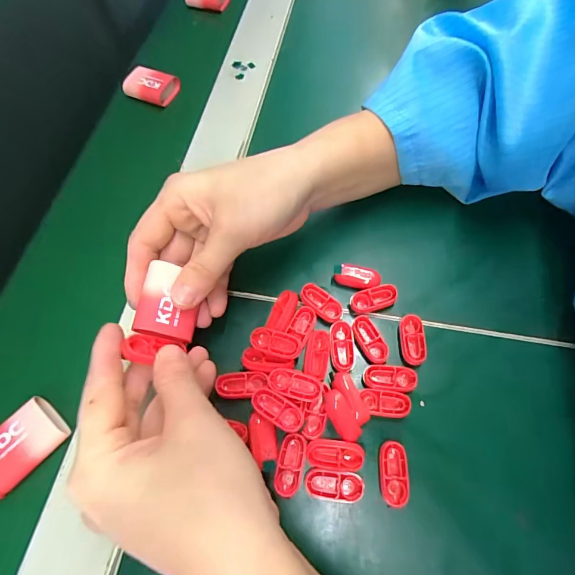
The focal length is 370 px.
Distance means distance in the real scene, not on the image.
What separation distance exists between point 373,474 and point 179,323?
0.489 feet

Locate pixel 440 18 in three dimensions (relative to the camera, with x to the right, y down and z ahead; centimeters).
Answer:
(11.4, -20.1, 26.7)

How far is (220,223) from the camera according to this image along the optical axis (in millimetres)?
208

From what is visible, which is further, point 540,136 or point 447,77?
point 447,77

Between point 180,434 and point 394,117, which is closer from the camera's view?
point 180,434

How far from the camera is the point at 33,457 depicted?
0.23 m

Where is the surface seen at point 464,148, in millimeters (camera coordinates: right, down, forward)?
(128, -100, 257)

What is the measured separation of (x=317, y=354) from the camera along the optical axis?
247mm

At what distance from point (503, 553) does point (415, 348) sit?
12.3cm

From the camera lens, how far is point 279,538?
14.9 centimetres

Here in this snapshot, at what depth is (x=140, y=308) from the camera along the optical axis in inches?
8.40

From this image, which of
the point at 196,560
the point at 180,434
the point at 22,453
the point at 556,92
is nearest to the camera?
the point at 196,560

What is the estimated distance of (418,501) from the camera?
0.22 m

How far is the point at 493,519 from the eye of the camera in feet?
0.70

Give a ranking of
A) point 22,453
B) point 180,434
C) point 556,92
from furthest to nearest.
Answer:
point 22,453 → point 556,92 → point 180,434

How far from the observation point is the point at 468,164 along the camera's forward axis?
0.26m

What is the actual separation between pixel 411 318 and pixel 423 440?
0.259ft

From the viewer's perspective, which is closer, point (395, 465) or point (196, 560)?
point (196, 560)

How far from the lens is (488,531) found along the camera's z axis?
0.21 m

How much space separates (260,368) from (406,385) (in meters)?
0.10

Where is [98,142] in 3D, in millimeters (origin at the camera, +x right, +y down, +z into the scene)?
(-298, -231, 610)

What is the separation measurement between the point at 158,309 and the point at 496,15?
291mm

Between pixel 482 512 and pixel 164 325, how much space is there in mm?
216
